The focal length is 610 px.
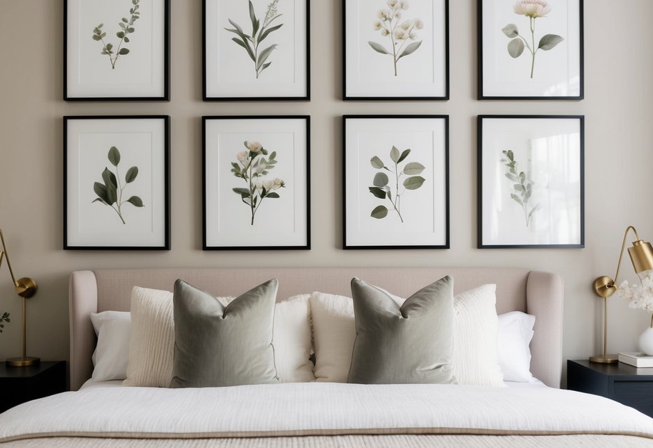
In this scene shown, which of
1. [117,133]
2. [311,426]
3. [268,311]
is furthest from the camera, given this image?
[117,133]

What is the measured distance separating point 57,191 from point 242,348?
4.50ft

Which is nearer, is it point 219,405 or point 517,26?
point 219,405

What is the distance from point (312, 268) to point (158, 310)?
78 centimetres

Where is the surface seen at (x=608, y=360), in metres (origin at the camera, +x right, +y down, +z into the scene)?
(1.32, 0.64, 2.88)

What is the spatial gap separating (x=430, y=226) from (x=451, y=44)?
2.98 ft

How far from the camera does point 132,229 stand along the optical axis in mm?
2968

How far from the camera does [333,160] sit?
3.02m

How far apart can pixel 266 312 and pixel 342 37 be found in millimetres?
1443

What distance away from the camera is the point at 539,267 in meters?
3.06

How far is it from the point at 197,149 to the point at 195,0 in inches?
29.1

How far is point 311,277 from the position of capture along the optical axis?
2.91 m

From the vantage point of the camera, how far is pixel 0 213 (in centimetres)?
297

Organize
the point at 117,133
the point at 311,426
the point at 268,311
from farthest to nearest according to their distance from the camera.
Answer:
the point at 117,133 > the point at 268,311 > the point at 311,426

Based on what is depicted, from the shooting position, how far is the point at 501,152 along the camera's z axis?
3.03 m

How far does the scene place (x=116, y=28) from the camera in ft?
9.76

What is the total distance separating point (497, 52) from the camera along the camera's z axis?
119 inches

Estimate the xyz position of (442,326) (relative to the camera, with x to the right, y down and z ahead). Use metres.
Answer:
(0.44, 0.39, 2.33)

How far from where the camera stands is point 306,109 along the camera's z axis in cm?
301

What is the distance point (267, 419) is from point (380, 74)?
1887mm

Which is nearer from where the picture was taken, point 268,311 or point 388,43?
point 268,311

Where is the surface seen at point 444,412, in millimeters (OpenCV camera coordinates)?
(330, 530, 1722)

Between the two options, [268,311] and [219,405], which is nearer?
[219,405]
